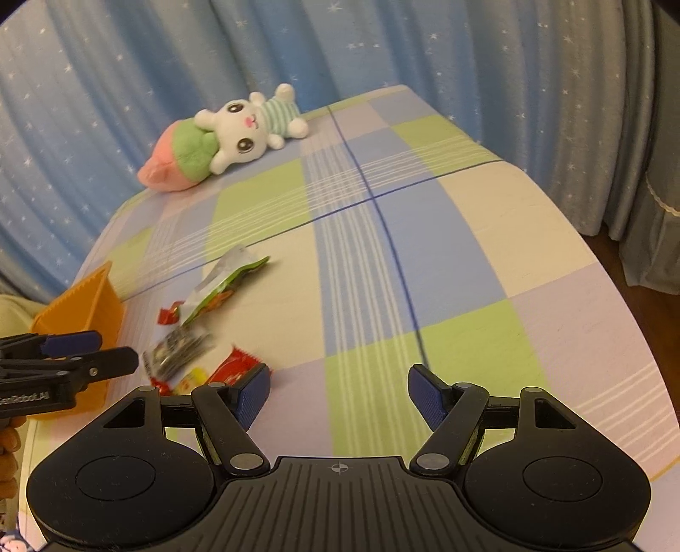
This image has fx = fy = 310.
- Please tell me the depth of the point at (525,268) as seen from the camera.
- 23.0 centimeters
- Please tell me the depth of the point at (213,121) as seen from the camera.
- 47.3 centimeters
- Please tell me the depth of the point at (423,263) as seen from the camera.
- 27.0 centimeters
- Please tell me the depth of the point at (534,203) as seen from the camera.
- 26.6 centimeters
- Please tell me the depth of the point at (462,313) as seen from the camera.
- 22.9 centimeters
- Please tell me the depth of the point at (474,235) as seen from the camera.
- 26.8 centimeters
